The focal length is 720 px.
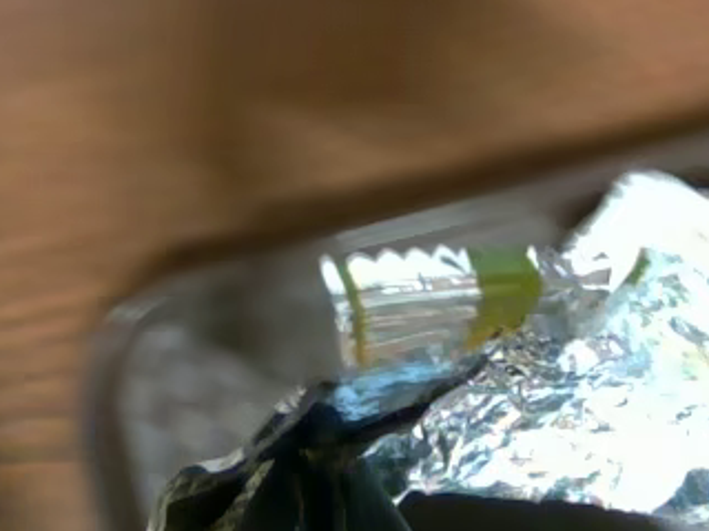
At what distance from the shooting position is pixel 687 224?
239 mm

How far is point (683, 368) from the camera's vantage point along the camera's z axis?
234 mm

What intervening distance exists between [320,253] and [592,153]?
0.317 feet

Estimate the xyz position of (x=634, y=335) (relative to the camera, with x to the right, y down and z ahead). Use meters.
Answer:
(0.088, 0.022, 0.234)

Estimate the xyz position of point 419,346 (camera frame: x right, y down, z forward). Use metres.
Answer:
(0.021, 0.027, 0.242)

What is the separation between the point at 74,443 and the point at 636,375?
7.37 inches

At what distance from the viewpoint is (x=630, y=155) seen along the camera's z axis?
24.3 centimetres

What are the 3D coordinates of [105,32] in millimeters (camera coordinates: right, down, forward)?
(-87, -81, 242)

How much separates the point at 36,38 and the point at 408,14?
130 millimetres

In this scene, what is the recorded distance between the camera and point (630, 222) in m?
0.238

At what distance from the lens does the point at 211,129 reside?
243 millimetres

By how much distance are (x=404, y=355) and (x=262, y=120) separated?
0.092 meters

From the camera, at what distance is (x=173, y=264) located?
9.55 inches

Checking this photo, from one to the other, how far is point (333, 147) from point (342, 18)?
44 millimetres

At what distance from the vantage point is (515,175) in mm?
243

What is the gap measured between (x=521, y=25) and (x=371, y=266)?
96mm

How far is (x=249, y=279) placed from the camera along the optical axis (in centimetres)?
24.1

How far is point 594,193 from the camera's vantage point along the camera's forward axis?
24.2 centimetres
